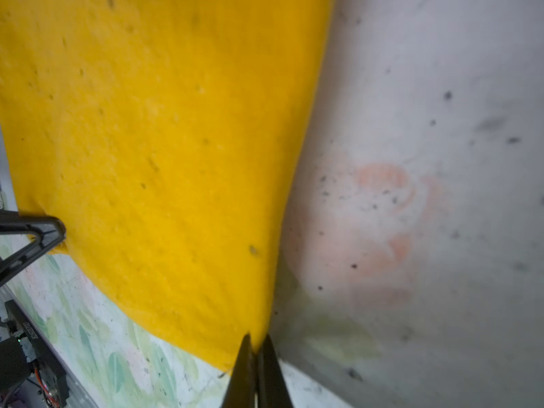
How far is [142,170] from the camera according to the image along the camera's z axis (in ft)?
0.306

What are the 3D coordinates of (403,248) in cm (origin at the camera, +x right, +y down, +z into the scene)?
(3.6, 1.2, 6.6)

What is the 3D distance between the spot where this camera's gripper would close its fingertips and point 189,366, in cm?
6.5

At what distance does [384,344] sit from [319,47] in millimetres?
84

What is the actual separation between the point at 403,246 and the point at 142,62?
0.332 ft

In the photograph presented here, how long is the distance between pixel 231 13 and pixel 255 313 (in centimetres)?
9.0

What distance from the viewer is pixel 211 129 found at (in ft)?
0.243

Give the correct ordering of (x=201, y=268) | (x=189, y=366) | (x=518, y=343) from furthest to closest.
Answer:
(x=189, y=366) → (x=201, y=268) → (x=518, y=343)

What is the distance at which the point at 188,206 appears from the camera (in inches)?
3.40

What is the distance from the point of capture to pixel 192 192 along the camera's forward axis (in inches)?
3.31

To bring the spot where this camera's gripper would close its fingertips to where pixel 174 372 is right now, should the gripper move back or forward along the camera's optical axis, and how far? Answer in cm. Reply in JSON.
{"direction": "forward", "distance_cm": 4.6}

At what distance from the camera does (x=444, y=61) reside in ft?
0.183

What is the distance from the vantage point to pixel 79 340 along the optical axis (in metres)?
0.219

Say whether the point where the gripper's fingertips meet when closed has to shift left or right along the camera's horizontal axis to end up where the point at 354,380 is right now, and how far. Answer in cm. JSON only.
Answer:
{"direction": "right", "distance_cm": 3.7}

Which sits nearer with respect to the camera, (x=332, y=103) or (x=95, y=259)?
(x=332, y=103)

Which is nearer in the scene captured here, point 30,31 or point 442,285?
point 442,285

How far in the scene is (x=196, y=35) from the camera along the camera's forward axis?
0.068 metres

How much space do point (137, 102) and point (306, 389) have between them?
0.126 metres

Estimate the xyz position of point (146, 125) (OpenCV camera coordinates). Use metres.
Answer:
(-0.049, -0.028, 0.087)

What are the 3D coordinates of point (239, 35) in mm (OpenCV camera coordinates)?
(-9, -43, 64)

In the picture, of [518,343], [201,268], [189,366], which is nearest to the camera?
[518,343]

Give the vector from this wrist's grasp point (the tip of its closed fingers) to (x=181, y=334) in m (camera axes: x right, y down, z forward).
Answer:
(-0.040, 0.009, 0.023)

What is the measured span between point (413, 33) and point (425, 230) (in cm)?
4.4

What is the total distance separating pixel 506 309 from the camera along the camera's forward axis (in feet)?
0.191

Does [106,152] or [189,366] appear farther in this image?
[189,366]

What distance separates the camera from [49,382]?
11.72 inches

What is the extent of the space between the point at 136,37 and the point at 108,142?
0.149 ft
